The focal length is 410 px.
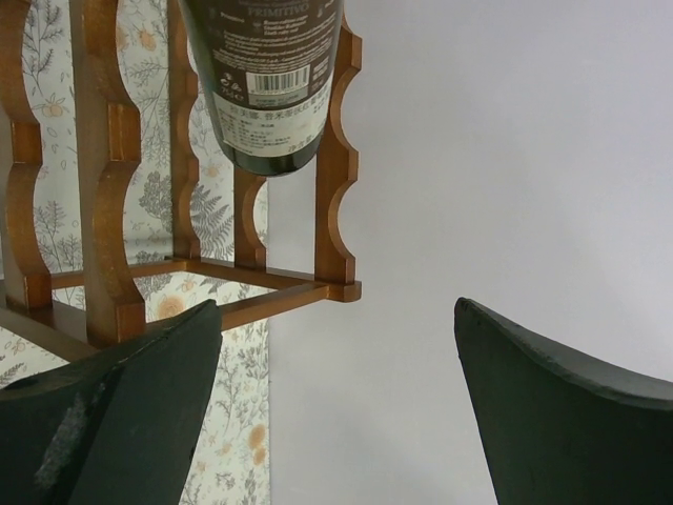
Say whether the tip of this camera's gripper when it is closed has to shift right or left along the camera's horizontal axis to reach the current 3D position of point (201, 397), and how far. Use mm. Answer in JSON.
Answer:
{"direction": "left", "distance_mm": 41}

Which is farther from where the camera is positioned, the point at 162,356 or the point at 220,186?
the point at 220,186

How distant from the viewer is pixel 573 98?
406 millimetres

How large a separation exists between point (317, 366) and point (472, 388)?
53.0 cm

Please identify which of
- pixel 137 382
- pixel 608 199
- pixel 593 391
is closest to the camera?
pixel 593 391

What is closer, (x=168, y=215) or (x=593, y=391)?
(x=593, y=391)

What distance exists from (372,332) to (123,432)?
503mm

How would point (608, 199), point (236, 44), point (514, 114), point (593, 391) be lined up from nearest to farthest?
1. point (593, 391)
2. point (236, 44)
3. point (608, 199)
4. point (514, 114)

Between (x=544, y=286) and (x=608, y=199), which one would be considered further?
(x=544, y=286)

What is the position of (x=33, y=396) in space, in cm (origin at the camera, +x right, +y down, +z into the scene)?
(-4.8, 2.2, 6.3)

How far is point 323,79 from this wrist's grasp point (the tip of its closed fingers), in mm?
126

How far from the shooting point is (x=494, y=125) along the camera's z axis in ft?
1.476

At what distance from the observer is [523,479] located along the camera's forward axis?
9.4 centimetres

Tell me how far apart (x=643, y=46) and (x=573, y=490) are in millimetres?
444

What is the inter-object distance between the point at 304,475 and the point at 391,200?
479 millimetres

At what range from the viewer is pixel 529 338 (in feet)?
0.334

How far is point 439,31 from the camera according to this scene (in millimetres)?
471

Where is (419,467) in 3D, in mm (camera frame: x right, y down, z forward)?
(107, 287, 558)

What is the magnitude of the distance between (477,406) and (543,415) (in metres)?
0.043

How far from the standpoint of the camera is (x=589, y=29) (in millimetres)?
392

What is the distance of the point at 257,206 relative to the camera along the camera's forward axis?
2.097 feet

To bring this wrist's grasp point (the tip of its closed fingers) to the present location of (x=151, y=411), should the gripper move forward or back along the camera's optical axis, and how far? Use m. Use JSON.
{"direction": "back", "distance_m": 0.054}

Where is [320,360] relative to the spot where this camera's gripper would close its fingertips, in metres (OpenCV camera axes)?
(-0.030, 0.139, 0.484)

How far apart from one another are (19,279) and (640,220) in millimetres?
512

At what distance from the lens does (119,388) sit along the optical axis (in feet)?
0.266

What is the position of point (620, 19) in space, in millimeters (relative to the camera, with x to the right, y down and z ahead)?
(260, -220, 378)

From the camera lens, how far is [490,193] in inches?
18.18
